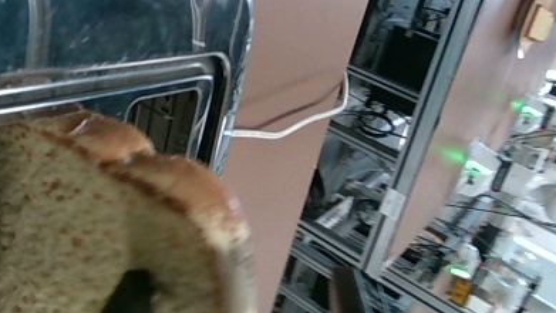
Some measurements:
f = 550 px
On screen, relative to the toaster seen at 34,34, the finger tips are lower.
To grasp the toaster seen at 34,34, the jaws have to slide left.
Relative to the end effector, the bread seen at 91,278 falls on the left.
